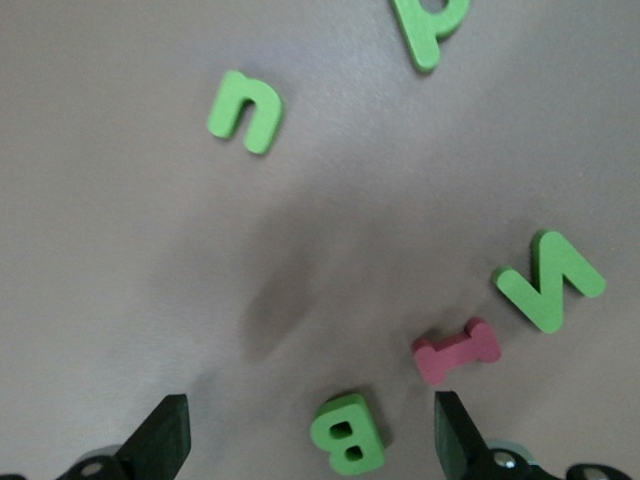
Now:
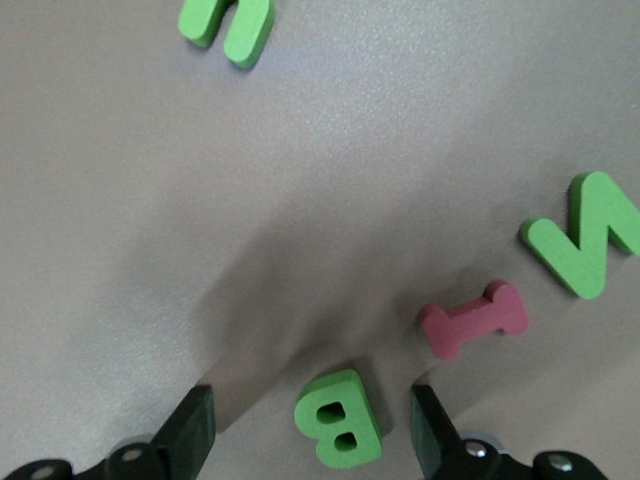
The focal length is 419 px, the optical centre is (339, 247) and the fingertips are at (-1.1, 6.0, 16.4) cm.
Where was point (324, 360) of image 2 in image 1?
[334, 386]
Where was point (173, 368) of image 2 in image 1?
[199, 377]
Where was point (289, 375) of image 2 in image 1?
[306, 398]
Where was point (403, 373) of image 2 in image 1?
[399, 397]
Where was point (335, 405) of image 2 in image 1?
[344, 424]
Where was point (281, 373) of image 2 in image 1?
[299, 396]
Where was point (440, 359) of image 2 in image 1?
[430, 384]
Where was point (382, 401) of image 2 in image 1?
[383, 420]
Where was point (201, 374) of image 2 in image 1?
[226, 388]
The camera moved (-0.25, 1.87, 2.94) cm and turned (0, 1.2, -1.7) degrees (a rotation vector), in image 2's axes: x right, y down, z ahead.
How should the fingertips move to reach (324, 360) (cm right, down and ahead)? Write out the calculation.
Match in image 1: (334, 386)
Lens distortion: small
Corrected for the turn = (334, 386) rotated by (0, -1.2, 1.7) degrees = (321, 386)
Shift in y = 386 − 360 = 26 px
Pixels from centre = 386 − 247 = 139 px
Depth = (focal length × move down − pixels from centre × move ahead) ÷ shift = (419 × 1.87 − 139 × 2.94) ÷ 26 = (783.53 − 408.66) ÷ 26 = 374.87 ÷ 26 = 14.4 cm
Right of the camera = (x − centre x) × depth ÷ focal length = (324 − 339) × 14.4 ÷ 419 = -0.5 cm
Down from the camera = (y − centre y) × depth ÷ focal length = (360 − 247) × 14.4 ÷ 419 = 3.9 cm
Offset = (right, down, depth) − fingertips = (-0.5, 3.9, 14.4) − (-1.1, 6.0, 16.4) = (0.6, -2.1, -2.0) cm
Would the fingertips close on that exact spot? no
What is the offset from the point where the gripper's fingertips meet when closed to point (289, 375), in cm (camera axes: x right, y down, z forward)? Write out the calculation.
Match in image 1: (306, 398)
Lens distortion: small
Corrected for the turn = (306, 398) rotated by (0, -1.2, 1.7) degrees = (293, 397)
Shift in y = 397 − 375 = 22 px
Pixels from centre = 397 − 247 = 150 px
Depth = (focal length × move down − pixels from centre × move ahead) ÷ shift = (419 × 1.87 − 150 × 2.94) ÷ 22 = (783.53 − 441) ÷ 22 = 342.53 ÷ 22 = 15.6 cm
Right of the camera = (x − centre x) × depth ÷ focal length = (289 − 339) × 15.6 ÷ 419 = -1.9 cm
Down from the camera = (y − centre y) × depth ÷ focal length = (375 − 247) × 15.6 ÷ 419 = 4.8 cm
Offset = (right, down, depth) − fingertips = (-1.9, 4.8, 15.6) − (-1.1, 6.0, 16.4) = (-0.8, -1.2, -0.8) cm
Would the fingertips close on that exact spot? maybe
